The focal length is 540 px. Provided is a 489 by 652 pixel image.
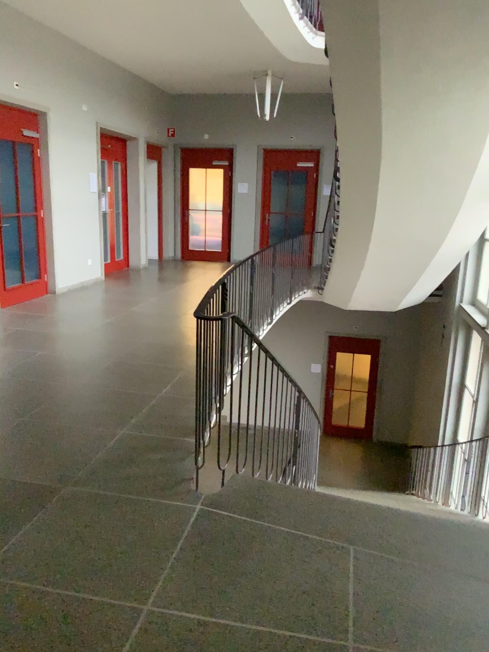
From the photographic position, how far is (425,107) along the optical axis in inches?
152

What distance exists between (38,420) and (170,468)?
108 cm

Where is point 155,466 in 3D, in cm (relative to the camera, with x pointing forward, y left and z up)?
(294, 48, -80)

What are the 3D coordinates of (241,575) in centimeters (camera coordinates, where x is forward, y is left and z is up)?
(212, 1, -101)

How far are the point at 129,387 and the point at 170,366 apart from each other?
1.80ft

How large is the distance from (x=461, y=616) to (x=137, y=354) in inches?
137

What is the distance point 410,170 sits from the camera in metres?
4.56

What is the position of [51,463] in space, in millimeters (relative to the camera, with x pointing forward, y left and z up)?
(2924, 1040, -782)

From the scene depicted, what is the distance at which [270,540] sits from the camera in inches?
92.4

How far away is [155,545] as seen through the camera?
7.48ft

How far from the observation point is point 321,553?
2.27 m

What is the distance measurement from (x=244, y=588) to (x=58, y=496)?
3.50 ft

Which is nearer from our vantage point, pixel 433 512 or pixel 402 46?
pixel 433 512

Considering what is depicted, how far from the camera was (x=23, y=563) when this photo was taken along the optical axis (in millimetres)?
2135

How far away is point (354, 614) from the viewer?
194cm

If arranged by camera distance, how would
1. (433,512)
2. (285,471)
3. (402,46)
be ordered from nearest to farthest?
(433,512) < (402,46) < (285,471)

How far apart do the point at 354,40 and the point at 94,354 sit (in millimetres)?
3232

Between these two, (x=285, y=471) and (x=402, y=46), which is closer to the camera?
(x=402, y=46)

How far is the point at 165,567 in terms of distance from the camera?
2145 millimetres

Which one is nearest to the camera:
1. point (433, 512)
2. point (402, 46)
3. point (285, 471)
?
point (433, 512)

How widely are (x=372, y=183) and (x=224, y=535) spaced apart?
332 centimetres

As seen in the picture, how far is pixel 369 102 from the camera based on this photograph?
3.94 metres
